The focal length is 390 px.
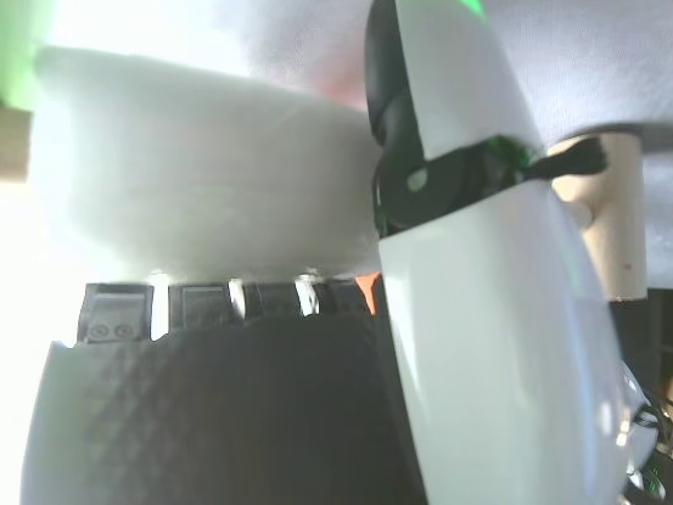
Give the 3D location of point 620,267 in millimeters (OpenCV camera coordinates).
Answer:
(115, 6, 151)

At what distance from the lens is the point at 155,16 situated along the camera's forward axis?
10.9 centimetres

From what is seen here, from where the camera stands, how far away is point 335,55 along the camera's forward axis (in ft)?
0.401

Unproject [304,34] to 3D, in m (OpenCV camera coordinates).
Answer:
(-0.009, -0.064, 0.115)

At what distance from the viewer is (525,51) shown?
0.120 metres

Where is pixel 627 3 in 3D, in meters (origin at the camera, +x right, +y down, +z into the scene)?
(0.077, -0.067, 0.097)

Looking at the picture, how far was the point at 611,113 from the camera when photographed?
0.147 metres

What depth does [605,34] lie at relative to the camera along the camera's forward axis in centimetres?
10.9

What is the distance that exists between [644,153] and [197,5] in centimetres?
19.8

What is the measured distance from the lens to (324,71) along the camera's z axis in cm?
12.9

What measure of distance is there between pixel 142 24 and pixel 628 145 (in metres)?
0.185

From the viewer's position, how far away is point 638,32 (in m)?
0.106

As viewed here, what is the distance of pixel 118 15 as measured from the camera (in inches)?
4.30

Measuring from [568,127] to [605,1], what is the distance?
0.069 m

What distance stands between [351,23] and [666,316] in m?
1.104

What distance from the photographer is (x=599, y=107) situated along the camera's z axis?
0.473 feet
